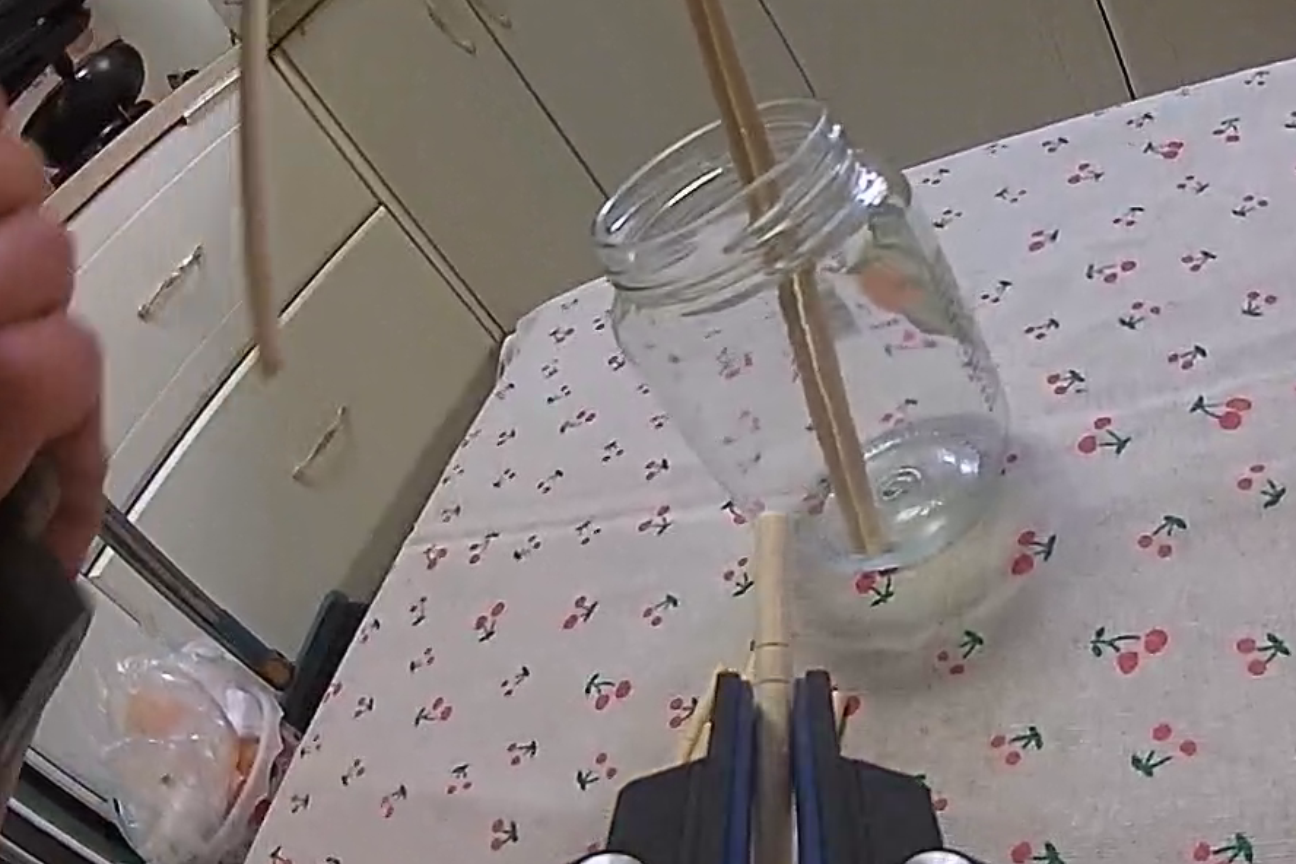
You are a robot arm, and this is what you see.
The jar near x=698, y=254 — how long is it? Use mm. 131 mm
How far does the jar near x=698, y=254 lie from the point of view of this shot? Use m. 0.191 m
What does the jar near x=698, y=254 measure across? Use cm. 7.8 cm
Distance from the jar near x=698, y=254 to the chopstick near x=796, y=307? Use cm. 2.4 cm
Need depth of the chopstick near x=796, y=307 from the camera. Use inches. 7.7 in
